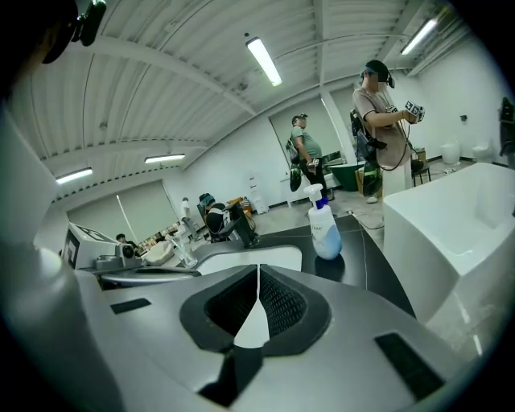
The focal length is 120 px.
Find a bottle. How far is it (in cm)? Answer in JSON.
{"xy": [324, 225], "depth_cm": 22.0}
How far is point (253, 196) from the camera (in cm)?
357.2
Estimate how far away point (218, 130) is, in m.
3.314
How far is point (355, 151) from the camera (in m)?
2.552
